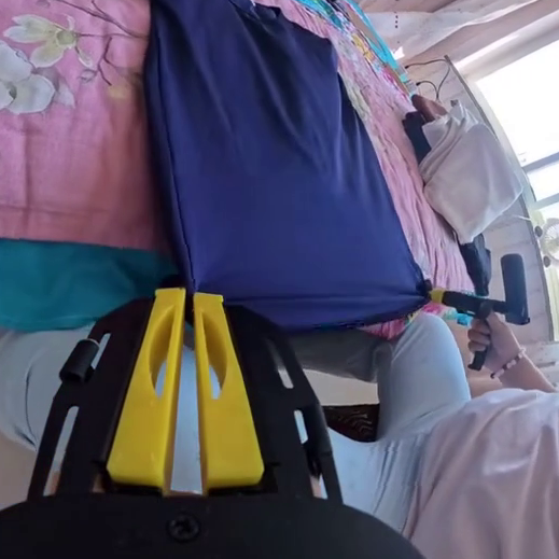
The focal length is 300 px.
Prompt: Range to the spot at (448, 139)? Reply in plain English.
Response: 872 millimeters, roughly.

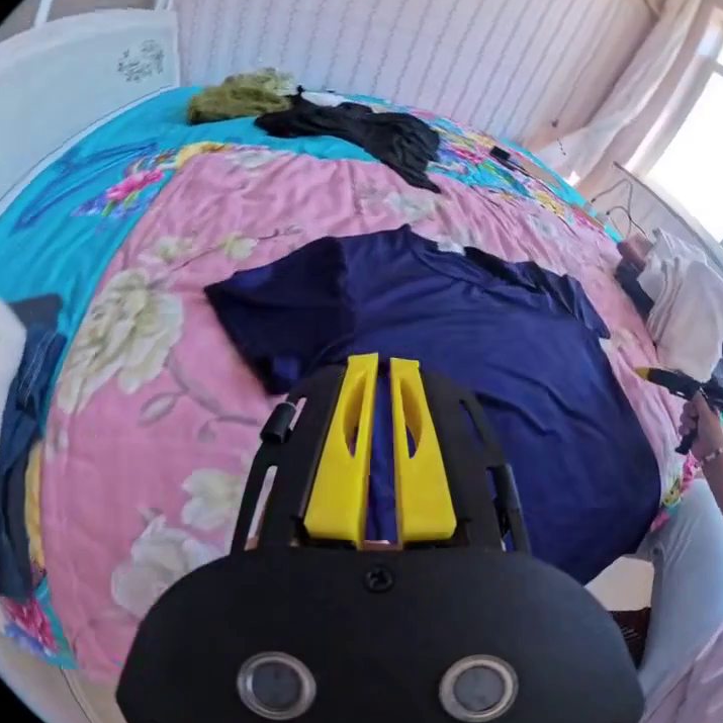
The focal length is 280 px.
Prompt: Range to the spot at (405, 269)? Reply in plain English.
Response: 417 millimeters, roughly.

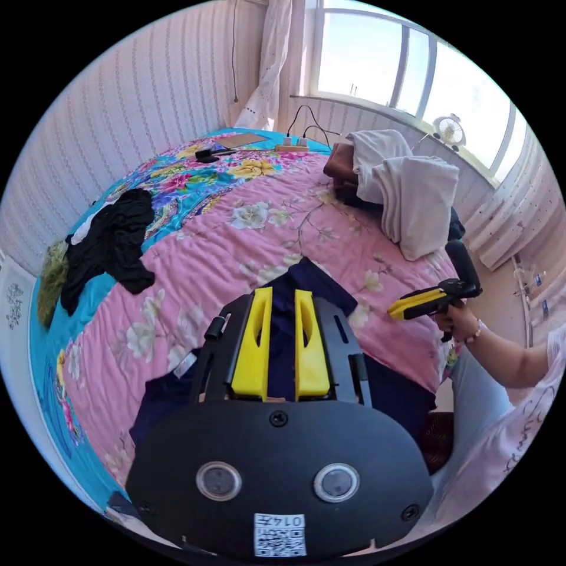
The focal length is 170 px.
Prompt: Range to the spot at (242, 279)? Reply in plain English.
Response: 397 millimeters, roughly.

